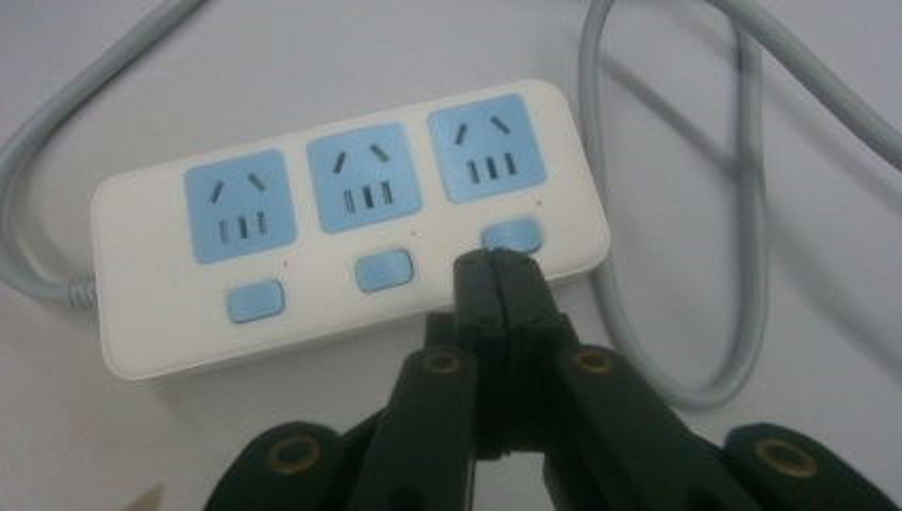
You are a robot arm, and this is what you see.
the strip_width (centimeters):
7
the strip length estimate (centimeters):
17
